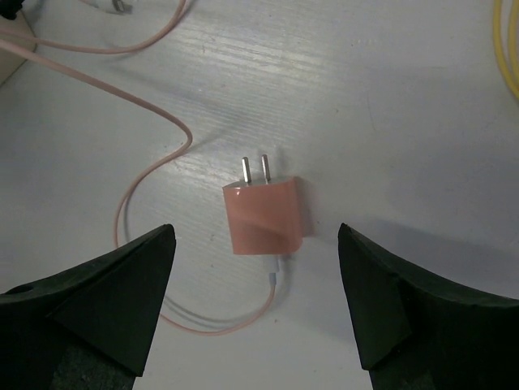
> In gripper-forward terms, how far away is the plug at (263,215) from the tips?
Approximately 25 millimeters.
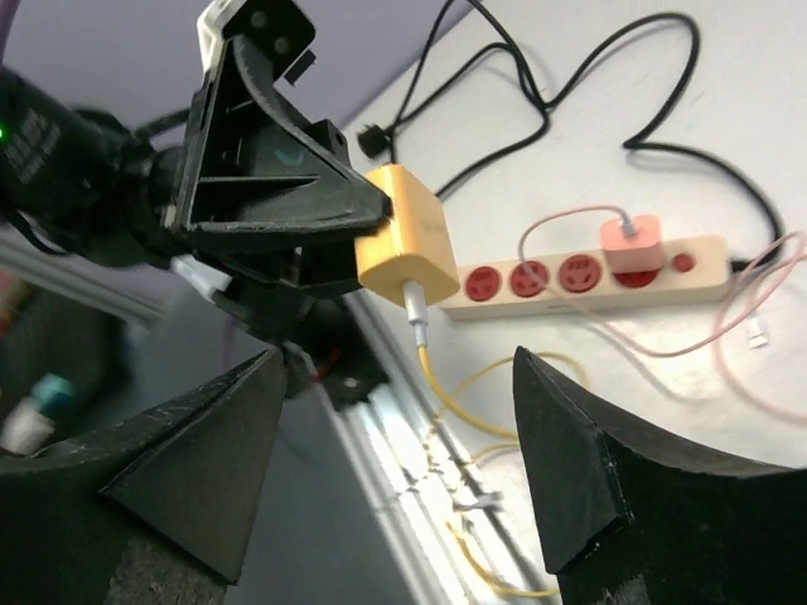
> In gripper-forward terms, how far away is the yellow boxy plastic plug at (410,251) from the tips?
Approximately 43 millimeters.
